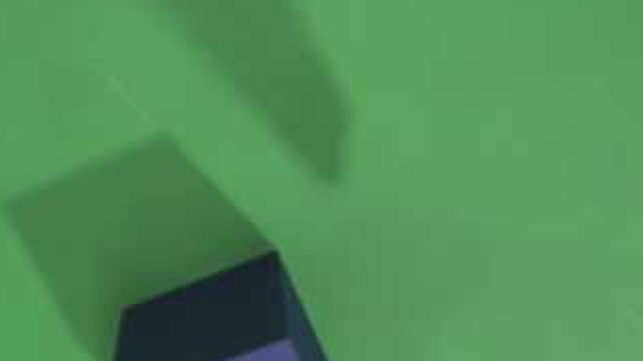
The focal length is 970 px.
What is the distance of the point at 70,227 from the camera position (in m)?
0.19

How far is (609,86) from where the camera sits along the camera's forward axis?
0.614ft

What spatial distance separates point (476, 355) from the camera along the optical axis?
0.21 m

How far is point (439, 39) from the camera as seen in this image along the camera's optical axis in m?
0.18

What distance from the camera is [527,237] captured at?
197mm

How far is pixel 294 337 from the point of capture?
0.555ft

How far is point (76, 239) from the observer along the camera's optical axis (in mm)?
188

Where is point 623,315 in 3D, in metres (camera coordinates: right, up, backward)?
(0.061, -0.028, -0.206)

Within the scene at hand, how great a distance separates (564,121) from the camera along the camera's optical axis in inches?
7.43

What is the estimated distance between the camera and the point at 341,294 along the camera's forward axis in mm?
198
